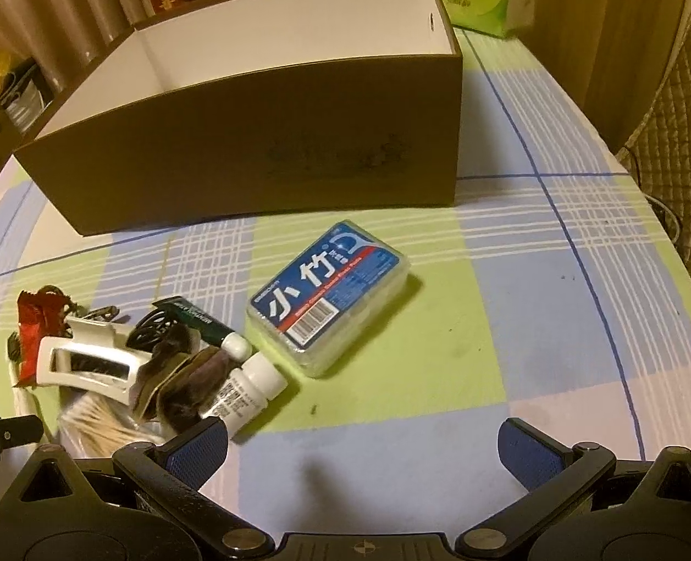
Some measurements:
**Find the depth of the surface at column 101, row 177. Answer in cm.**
Looks like 27.4 centimetres.

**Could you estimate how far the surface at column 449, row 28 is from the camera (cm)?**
That's 21.8 centimetres.

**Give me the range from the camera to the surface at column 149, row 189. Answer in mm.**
Maybe 287 millimetres.

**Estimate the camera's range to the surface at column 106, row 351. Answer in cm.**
Estimated at 21.5 centimetres.

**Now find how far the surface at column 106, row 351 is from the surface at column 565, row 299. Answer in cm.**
28.2 centimetres

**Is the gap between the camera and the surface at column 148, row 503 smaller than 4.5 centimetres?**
Nope.

